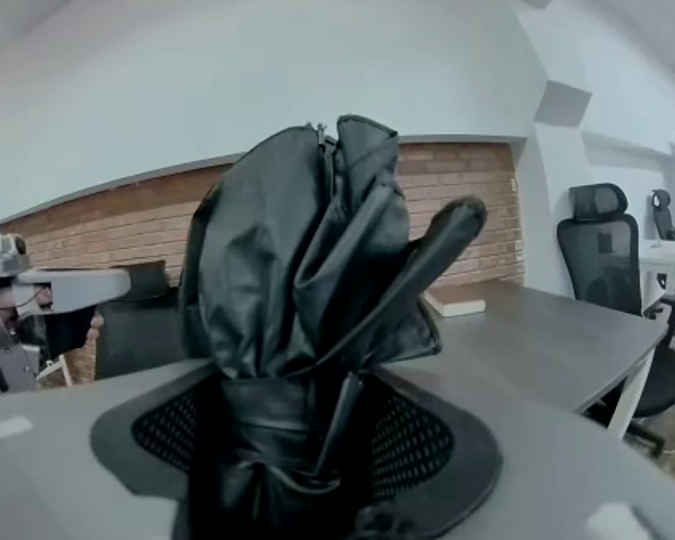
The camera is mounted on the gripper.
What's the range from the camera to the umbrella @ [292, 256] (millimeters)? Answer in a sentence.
The image puts the umbrella @ [292, 256] at a depth of 88 millimetres.
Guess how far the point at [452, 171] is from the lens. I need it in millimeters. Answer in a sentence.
The depth at the point at [452, 171] is 1035 millimetres.
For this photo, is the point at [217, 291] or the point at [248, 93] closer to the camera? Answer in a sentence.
Of the point at [217, 291] and the point at [248, 93], the lower depth value goes to the point at [217, 291].
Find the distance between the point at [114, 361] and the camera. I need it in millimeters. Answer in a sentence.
The point at [114, 361] appears at a camera distance of 696 millimetres.
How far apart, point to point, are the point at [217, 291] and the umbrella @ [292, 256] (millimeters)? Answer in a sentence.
A straight line from the point at [217, 291] to the umbrella @ [292, 256] would be 32 millimetres long.
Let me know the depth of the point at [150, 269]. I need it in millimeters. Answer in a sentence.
The z-distance from the camera to the point at [150, 269] is 781 millimetres.
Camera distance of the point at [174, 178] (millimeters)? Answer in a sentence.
From the look of it, the point at [174, 178] is 879 millimetres from the camera.
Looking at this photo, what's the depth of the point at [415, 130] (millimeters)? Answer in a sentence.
The camera sees the point at [415, 130] at a depth of 862 millimetres.
